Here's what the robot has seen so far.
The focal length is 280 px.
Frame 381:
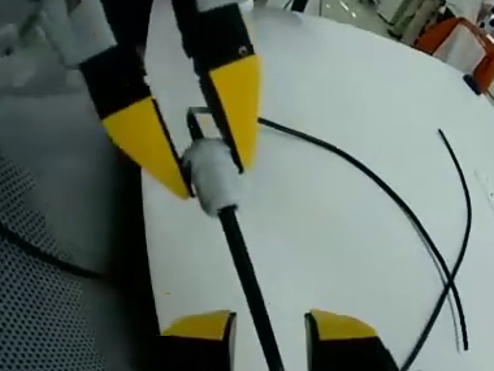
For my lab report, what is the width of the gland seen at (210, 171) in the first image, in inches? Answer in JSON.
{"result_in": 0.8}
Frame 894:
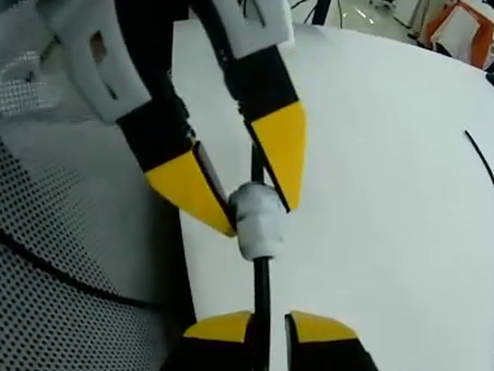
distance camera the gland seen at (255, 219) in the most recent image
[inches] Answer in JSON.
{"result_in": 4.2}
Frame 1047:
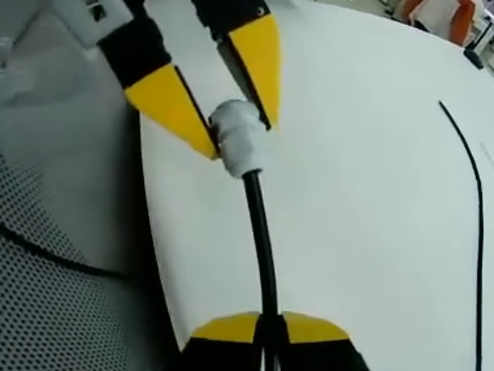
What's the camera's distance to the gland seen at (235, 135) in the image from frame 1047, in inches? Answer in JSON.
{"result_in": 4.2}
